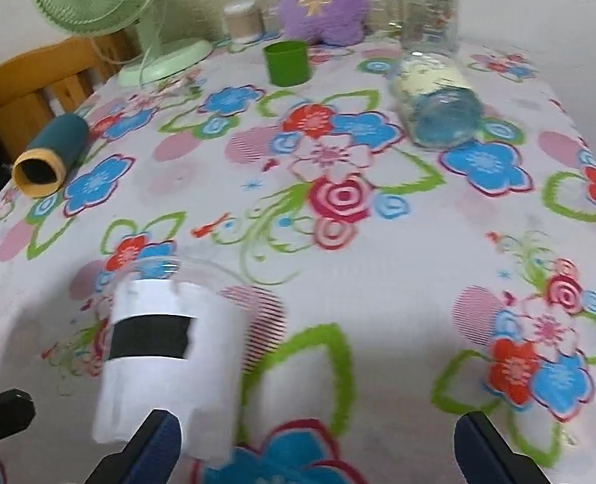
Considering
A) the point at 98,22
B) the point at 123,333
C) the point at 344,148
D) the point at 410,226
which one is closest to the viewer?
the point at 123,333

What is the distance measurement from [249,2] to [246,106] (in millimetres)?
307

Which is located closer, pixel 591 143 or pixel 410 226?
pixel 410 226

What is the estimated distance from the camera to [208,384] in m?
0.135

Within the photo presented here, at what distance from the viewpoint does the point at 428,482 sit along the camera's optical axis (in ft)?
0.455

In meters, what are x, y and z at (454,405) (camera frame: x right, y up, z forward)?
(0.075, -0.077, 0.161)

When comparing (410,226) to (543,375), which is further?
(410,226)

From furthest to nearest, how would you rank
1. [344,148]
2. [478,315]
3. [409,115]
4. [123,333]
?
[344,148] > [409,115] > [478,315] > [123,333]

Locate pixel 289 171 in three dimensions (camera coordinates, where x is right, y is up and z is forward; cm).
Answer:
(-0.7, 5.7, 30.4)

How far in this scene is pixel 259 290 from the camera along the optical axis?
0.743 feet

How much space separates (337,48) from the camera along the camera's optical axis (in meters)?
0.511

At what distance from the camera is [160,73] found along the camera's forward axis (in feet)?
1.779

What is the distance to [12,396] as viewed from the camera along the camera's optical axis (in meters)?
0.110

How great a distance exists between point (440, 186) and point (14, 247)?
39.7 centimetres

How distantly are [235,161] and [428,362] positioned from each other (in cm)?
23.2

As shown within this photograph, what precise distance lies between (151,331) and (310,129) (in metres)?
0.260

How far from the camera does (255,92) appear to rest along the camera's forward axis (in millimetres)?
427

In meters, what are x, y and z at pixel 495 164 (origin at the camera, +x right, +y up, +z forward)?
(0.160, 0.070, 0.284)

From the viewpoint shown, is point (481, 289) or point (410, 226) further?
point (410, 226)

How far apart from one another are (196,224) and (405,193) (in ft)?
0.502

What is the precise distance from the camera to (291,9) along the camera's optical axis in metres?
0.494

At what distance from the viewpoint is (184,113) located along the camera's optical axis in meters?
0.423

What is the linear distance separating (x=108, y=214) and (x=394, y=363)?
0.268 metres
